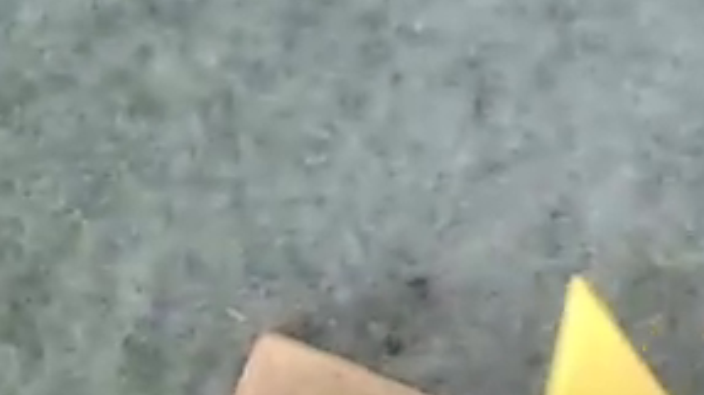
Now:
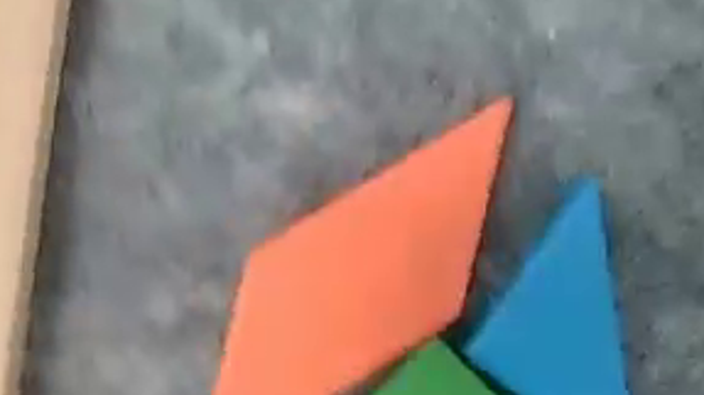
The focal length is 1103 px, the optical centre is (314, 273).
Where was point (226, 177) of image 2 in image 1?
out of view
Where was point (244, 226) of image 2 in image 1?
out of view
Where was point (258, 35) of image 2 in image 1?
out of view
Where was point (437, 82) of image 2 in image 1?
out of view
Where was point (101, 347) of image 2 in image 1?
out of view
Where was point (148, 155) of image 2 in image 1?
out of view
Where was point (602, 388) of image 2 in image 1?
out of view
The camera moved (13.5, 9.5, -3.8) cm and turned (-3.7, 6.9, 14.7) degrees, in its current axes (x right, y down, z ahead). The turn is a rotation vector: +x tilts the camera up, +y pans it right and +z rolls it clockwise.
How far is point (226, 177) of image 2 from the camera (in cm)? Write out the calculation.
Same point in image 1: out of view, so can't triangulate
Depth by eye ≈ 18.1 cm
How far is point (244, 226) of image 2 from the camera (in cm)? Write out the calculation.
Same point in image 1: out of view, so can't triangulate
Depth by eye ≈ 18.2 cm
